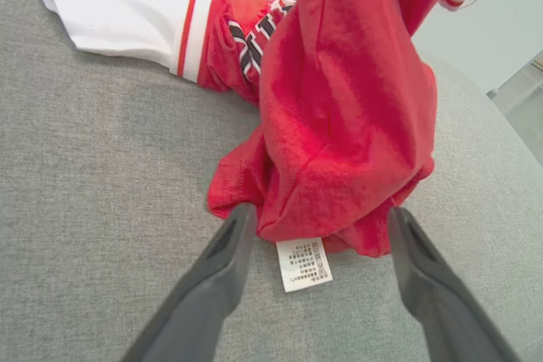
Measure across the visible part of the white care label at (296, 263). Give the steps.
True span ≈ 2.6 cm
Endpoints: (279, 268), (326, 257)
Apparent span = sqrt((326 - 279)^2 + (268 - 257)^2) = 48 px
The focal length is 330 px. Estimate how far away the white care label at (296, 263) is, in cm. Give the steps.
Distance = focal length * true span / apparent span = 330 * 2.6 / 48 = 17.9 cm
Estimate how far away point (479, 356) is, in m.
0.06
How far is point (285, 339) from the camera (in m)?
0.17
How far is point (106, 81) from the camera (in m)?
0.17
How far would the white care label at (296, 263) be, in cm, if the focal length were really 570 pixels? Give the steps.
Distance = focal length * true span / apparent span = 570 * 2.6 / 48 = 30.9 cm
